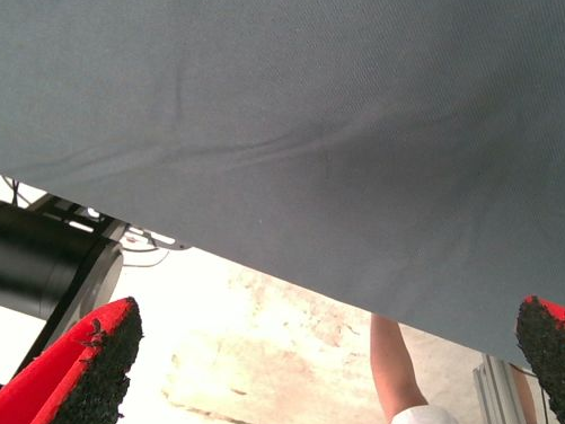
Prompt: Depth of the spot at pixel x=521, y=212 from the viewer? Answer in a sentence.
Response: In camera coordinates, the spot at pixel x=521, y=212 has a depth of 21.4 cm.

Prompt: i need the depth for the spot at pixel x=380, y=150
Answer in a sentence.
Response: Measured from the camera, the spot at pixel x=380, y=150 is 20.4 cm away.

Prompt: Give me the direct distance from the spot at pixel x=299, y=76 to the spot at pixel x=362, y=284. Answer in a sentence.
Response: As the crow flies, the spot at pixel x=299, y=76 to the spot at pixel x=362, y=284 is 13.3 cm.

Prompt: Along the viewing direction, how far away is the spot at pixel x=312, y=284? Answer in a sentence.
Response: The picture puts the spot at pixel x=312, y=284 at a depth of 26.8 cm.

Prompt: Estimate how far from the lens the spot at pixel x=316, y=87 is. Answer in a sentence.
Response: From the lens, the spot at pixel x=316, y=87 is about 18.8 cm away.

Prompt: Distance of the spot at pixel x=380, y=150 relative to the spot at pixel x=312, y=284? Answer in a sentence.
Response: The vector from the spot at pixel x=312, y=284 to the spot at pixel x=380, y=150 has a length of 10.2 cm.

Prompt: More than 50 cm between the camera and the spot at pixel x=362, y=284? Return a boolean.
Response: False

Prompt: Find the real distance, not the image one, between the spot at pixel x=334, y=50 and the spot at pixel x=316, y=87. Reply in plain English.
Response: Straight-line distance, the spot at pixel x=334, y=50 to the spot at pixel x=316, y=87: 1.8 cm.

